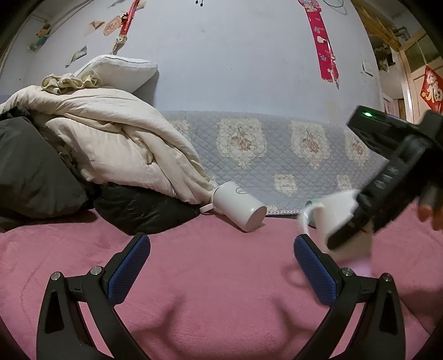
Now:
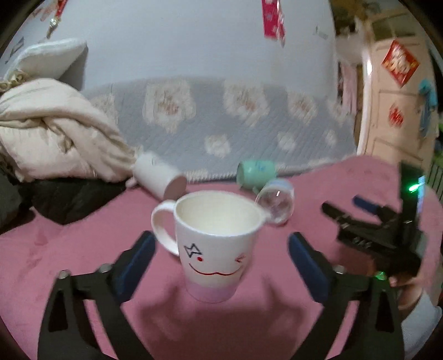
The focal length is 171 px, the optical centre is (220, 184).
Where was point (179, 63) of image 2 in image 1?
[249, 100]
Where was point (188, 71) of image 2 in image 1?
[258, 110]
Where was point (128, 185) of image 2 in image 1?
[203, 210]
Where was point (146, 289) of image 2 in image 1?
[243, 304]
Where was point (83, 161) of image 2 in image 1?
[165, 177]
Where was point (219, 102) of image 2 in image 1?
[288, 143]
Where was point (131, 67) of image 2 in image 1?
[204, 98]
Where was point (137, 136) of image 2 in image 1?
[210, 166]
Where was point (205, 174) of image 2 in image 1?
[274, 209]
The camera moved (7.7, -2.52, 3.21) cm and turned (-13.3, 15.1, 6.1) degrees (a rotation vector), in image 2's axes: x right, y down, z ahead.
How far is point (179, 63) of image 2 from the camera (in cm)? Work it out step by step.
Same point in image 1: (249, 100)
Lens distortion: too large to triangulate
Estimated depth: about 54.5 cm
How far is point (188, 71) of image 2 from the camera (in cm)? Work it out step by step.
Same point in image 1: (258, 110)
Lens distortion: too large to triangulate
Estimated depth: about 57.1 cm
